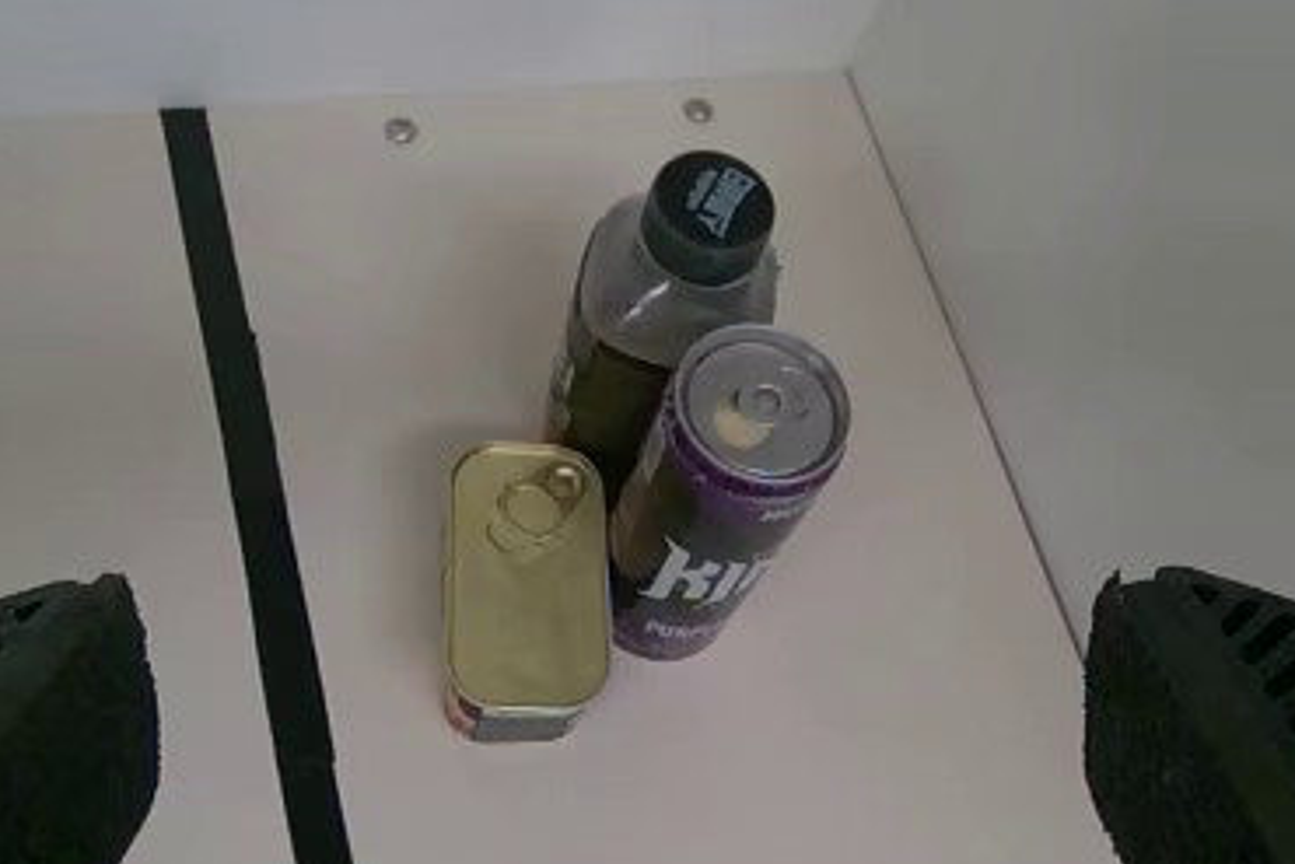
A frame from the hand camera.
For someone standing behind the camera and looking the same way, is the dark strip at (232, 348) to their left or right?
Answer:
left
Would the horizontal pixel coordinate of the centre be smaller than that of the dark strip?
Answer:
no
